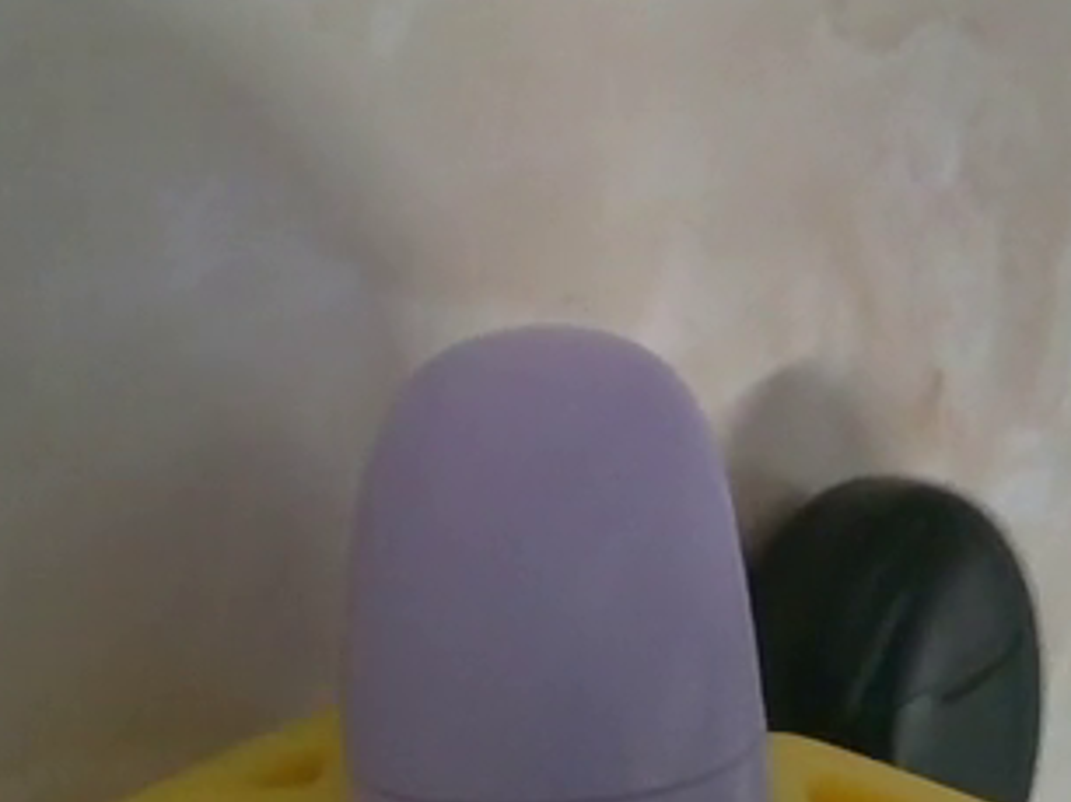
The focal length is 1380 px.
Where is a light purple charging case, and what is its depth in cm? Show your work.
Location: (547, 667)
Edge pixels: (348, 746), (760, 717)
Span in the image = √((760 - 348)² + (746 - 717)²) = 413 px
Actual span ≈ 1.9 cm
Depth = focal length · actual span / span in the image = 1380 · 1.9 / 413 = 6.3 cm
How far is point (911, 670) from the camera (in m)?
0.133
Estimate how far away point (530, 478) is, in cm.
6.4
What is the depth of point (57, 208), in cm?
8.7
